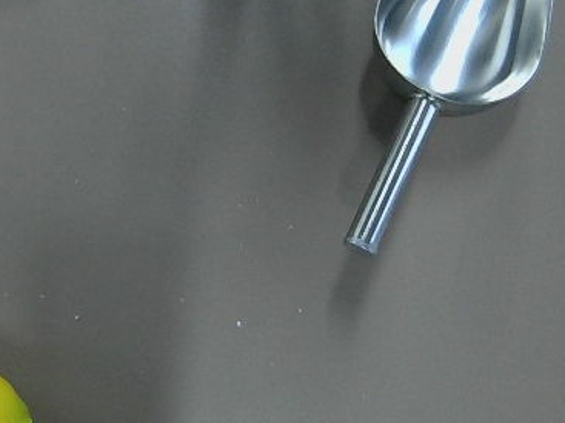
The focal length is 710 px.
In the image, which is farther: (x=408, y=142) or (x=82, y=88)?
(x=82, y=88)

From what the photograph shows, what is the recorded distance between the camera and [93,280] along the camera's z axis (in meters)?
0.42

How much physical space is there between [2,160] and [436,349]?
0.29 m

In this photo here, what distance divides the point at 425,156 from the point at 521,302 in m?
0.10

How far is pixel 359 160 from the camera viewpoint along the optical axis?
0.44 meters

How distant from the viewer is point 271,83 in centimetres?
44.4

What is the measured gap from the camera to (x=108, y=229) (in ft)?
1.40

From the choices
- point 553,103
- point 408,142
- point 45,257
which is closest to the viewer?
point 408,142

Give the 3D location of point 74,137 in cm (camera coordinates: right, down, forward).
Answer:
(-12.9, -4.6, 43.1)

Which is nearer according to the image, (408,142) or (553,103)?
(408,142)

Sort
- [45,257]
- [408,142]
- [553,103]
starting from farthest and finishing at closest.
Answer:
[553,103], [45,257], [408,142]

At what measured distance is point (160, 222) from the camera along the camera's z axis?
429 mm

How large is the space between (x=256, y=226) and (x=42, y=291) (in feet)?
0.45

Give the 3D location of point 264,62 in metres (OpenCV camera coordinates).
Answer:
(-0.012, -0.094, 0.445)

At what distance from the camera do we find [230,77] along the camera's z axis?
44.2 cm

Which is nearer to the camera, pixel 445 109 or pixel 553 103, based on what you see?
pixel 445 109

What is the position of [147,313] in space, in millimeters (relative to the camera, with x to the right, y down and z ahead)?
(-81, 61, 423)

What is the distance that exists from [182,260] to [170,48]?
13.4 cm

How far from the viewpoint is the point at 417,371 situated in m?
0.43

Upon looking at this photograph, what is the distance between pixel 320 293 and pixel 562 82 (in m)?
0.20

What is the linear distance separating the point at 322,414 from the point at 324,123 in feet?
0.57

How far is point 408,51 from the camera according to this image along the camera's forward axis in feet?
1.37

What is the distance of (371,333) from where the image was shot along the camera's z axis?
1.415ft
